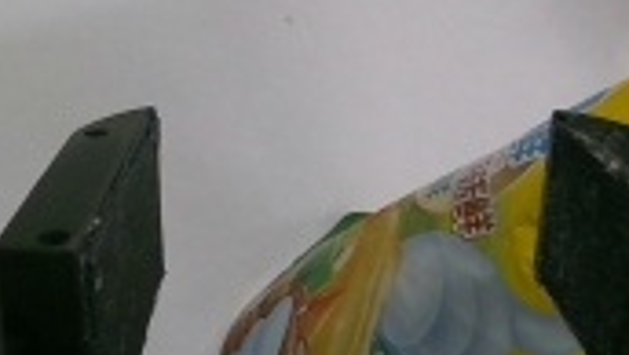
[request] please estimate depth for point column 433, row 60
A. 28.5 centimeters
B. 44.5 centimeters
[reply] A.
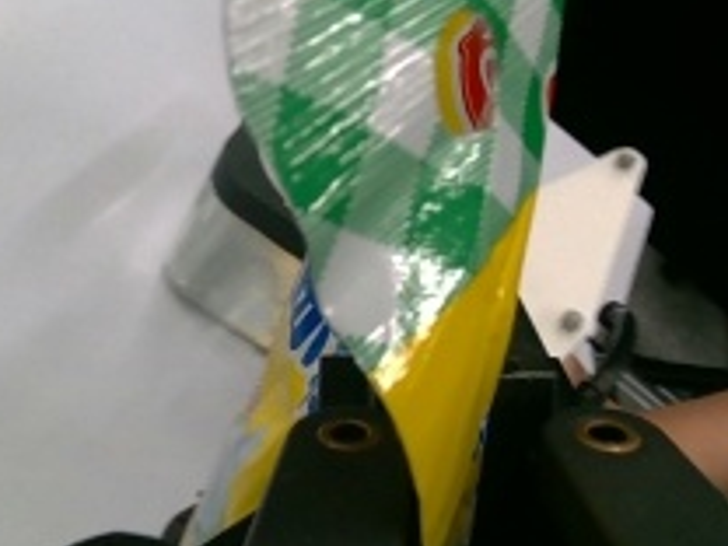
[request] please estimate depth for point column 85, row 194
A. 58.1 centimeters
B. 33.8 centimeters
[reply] B.
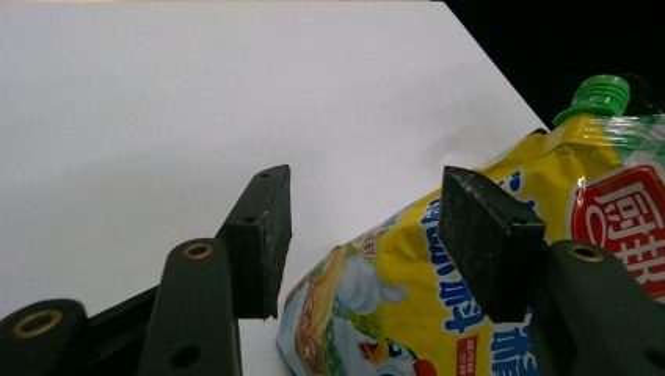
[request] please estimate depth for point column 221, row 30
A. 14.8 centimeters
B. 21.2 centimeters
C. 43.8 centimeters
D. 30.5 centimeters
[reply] D.
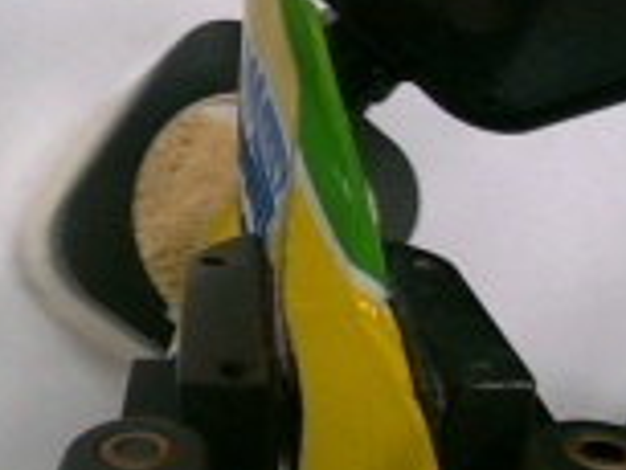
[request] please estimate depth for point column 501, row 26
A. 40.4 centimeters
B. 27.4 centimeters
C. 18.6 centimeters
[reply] C.
